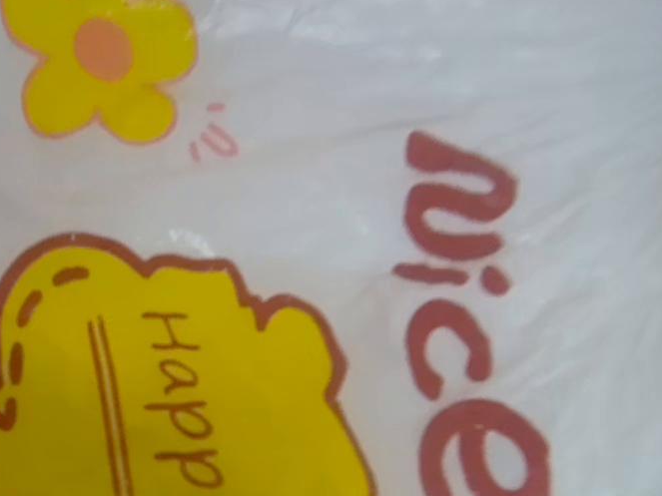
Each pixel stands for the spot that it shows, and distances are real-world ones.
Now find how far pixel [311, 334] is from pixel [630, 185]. Roughly 2.8 inches.
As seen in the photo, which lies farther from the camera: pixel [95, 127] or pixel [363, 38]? Pixel [363, 38].
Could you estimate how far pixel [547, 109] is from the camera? Roughly 5.9 inches.
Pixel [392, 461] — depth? Roughly 4.5 inches.
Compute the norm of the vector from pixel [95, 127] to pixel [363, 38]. Roughly 2.1 inches.
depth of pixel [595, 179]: Roughly 5.9 inches.
